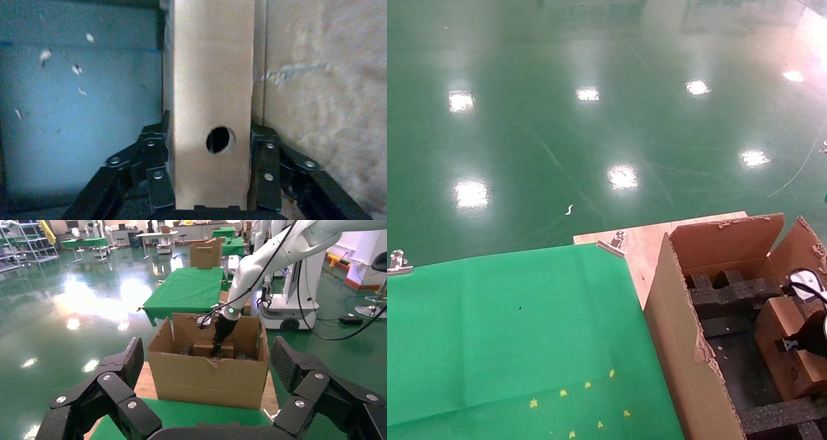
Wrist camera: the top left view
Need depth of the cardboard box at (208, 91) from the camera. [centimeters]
About 12 centimeters.
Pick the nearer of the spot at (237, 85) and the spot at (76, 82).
The spot at (237, 85).
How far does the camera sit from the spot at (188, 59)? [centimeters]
About 12 centimeters.
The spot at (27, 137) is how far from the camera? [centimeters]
About 21 centimeters.
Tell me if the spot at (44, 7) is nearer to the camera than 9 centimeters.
No.
